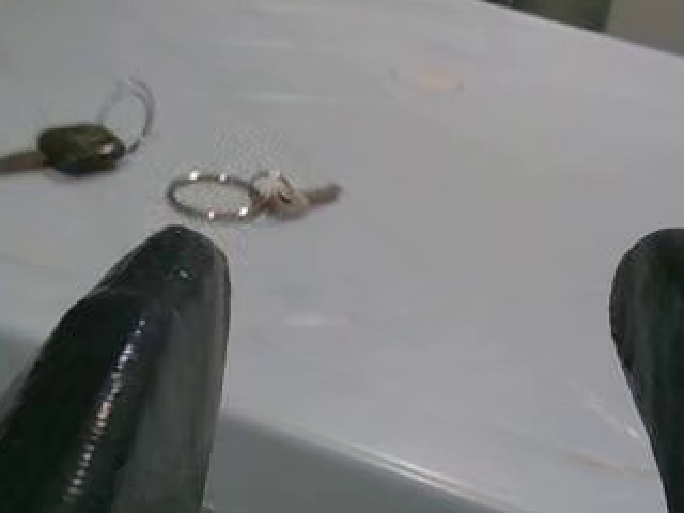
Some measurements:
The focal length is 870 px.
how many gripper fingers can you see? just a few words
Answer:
Two gripper fingers
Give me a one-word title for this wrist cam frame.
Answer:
Keys
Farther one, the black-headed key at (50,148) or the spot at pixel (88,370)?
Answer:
the black-headed key at (50,148)
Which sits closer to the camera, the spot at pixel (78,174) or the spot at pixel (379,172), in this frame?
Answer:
the spot at pixel (78,174)
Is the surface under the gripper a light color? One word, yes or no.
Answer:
Yes
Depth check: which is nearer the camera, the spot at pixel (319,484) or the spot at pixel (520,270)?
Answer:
the spot at pixel (319,484)
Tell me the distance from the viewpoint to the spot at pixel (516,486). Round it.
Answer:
24 centimeters
